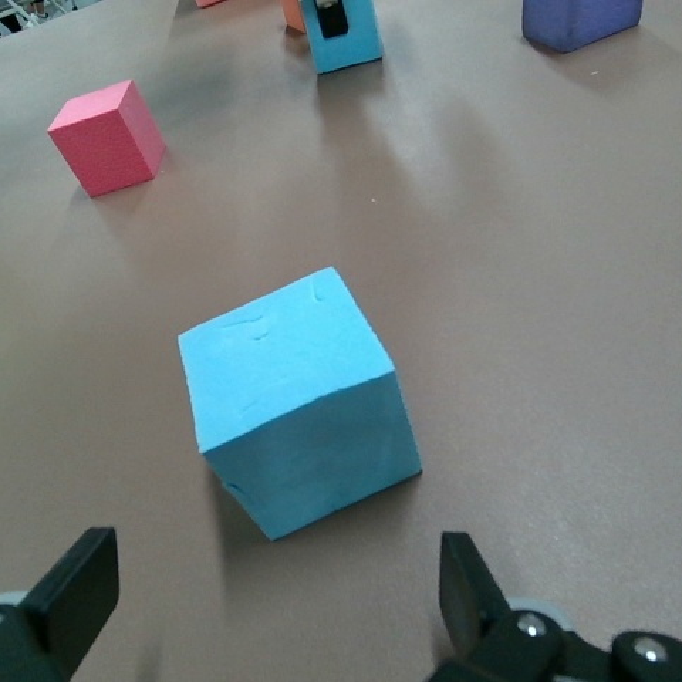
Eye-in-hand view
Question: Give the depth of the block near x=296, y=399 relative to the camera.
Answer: Roughly 0.167 meters.

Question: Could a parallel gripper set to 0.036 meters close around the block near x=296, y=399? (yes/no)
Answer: No.

